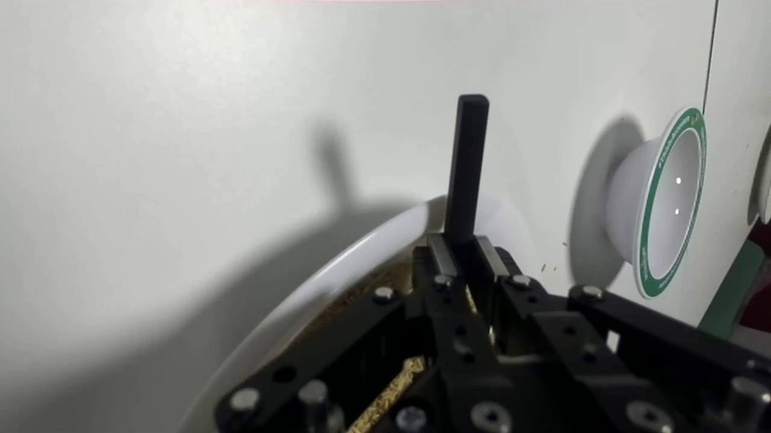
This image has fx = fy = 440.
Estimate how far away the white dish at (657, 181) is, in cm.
33.0
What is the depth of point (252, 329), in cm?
17.1
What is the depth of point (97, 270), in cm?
13.3
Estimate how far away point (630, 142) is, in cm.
39.8
